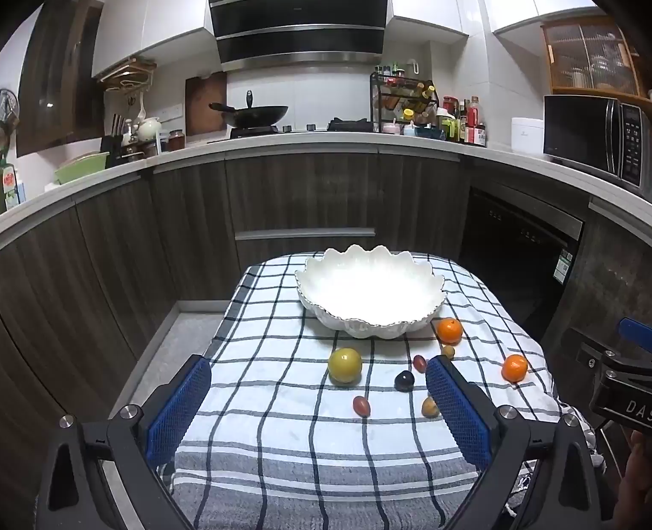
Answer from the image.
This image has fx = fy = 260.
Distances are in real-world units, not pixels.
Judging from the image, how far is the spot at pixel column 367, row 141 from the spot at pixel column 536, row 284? They're about 74.4 centimeters apart.
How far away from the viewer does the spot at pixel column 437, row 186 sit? Close to 98.0 centimeters.
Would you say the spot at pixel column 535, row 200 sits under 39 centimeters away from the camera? Nope.
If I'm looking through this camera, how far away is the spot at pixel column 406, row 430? 26.2 centimeters from the camera.
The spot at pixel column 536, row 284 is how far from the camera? It's about 58.6 centimeters away.
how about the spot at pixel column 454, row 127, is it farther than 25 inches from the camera Yep.
